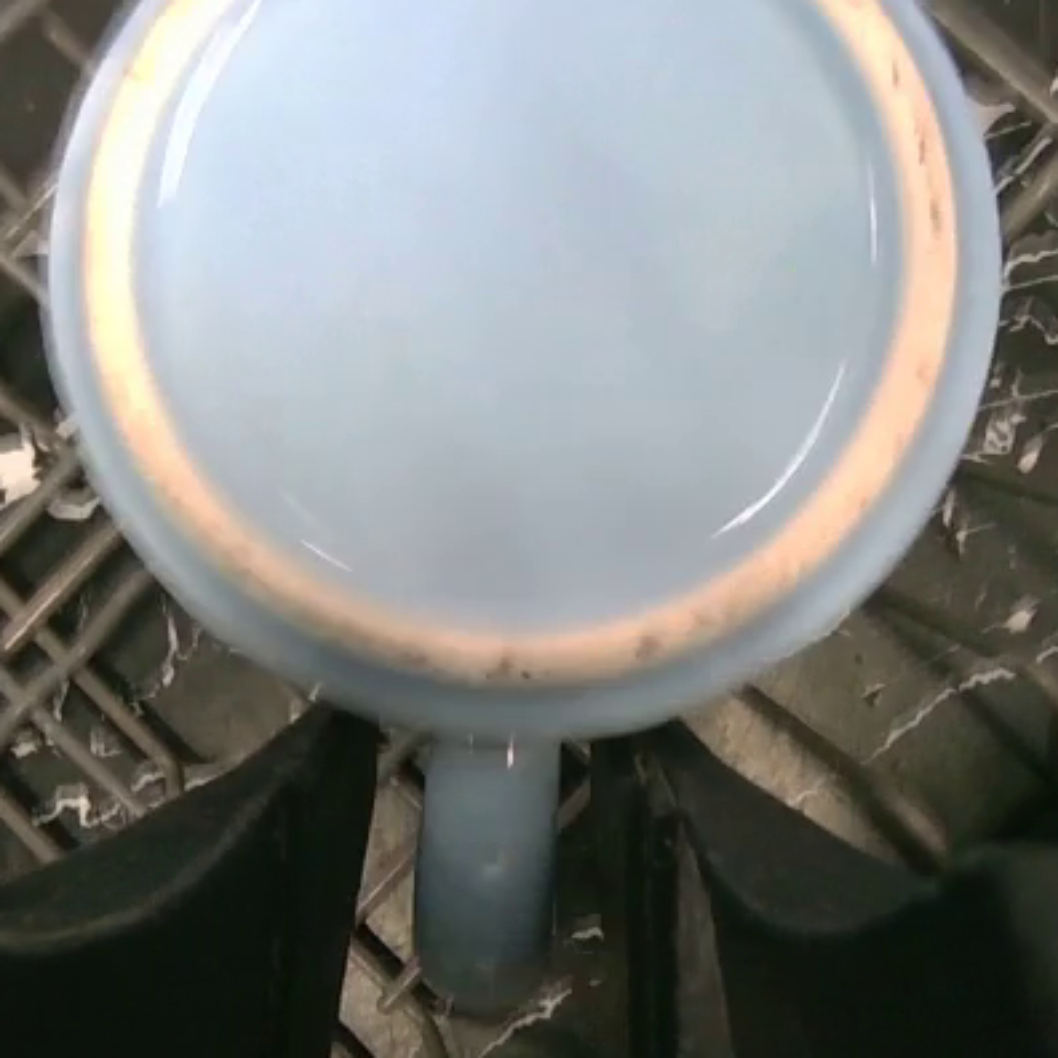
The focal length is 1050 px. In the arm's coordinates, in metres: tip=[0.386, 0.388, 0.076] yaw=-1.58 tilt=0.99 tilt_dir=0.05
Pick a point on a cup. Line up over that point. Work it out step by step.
Cup: at (524, 311)
Going straight down, the gripper lands at: (484, 699)
Error right in the image ≈ 0.010 m
Error up in the image ≈ 0.039 m
Image right, in the arm's axes = (cos(yaw), sin(yaw)) = (cos(-1.58), sin(-1.58)) = (-0.009, -1.000)
Image up, in the arm's axes = (-sin(yaw), cos(yaw)) = (1.000, -0.009)
Move = error right × image right + error up × image up = 0.010 × (-0.009, -1.000) + 0.039 × (1.000, -0.009) = (0.039, -0.010) m
Goal = tip + move = (0.386, 0.388) + (0.039, -0.010) = (0.425, 0.378) m
Distance to move = √(0.039² + (-0.010)²) = 0.040 m
Lined up before the move (within 0.02 m)? 0.040 ≥ 0.02, so no
